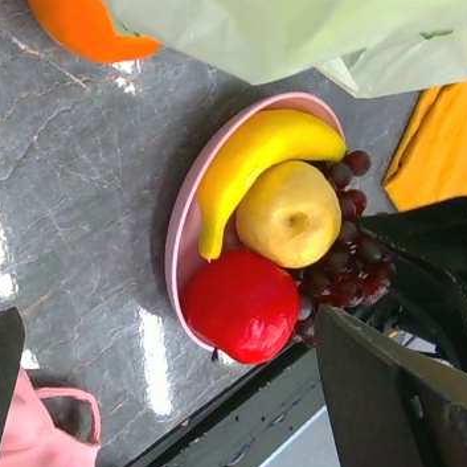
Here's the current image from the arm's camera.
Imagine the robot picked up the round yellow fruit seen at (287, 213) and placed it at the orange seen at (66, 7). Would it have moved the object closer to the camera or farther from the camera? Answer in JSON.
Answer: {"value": "closer"}
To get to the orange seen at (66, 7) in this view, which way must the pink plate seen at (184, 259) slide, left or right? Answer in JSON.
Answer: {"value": "left"}
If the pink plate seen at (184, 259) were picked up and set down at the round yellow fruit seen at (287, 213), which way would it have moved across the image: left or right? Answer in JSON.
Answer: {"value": "right"}
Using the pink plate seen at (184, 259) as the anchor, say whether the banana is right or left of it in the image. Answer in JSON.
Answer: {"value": "right"}
